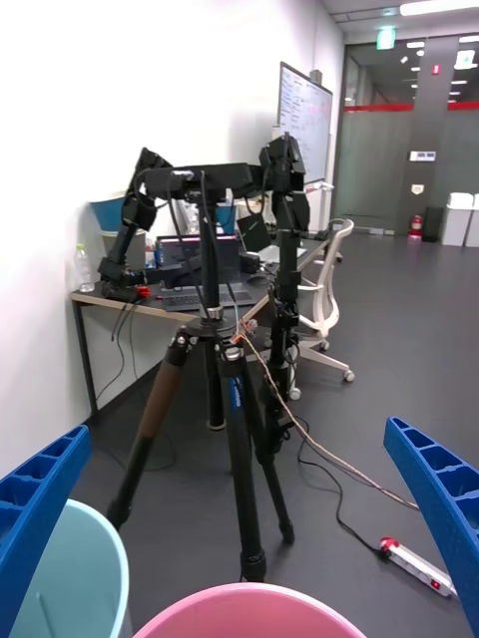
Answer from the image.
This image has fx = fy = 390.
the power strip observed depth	1.24 meters
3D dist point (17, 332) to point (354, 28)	5.73 meters
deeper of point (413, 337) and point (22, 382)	Point (413, 337)
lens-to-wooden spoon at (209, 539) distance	Not visible
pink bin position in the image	(249, 613)
